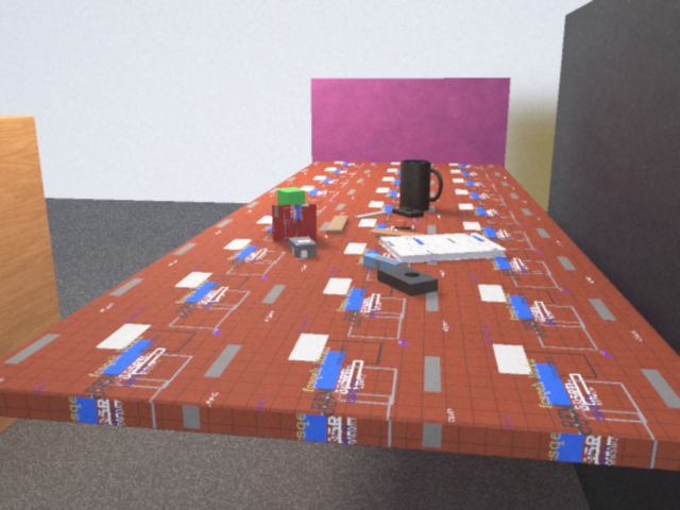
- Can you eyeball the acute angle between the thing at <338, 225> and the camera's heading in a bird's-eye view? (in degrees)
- 6°.
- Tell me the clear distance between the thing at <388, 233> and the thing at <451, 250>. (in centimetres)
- 1.5 cm.
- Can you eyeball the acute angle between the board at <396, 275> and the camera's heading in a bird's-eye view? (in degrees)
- 30°.
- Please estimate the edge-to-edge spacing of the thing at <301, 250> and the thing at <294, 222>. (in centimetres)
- 6.2 cm.
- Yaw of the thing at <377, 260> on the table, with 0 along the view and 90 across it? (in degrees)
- 41°.
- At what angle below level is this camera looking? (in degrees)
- 15°.
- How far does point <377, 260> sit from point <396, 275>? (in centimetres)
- 9.1 cm.
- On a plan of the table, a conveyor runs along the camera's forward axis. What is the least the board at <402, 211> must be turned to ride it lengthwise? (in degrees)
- 31°.
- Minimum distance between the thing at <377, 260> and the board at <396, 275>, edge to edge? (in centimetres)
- 0.6 cm.
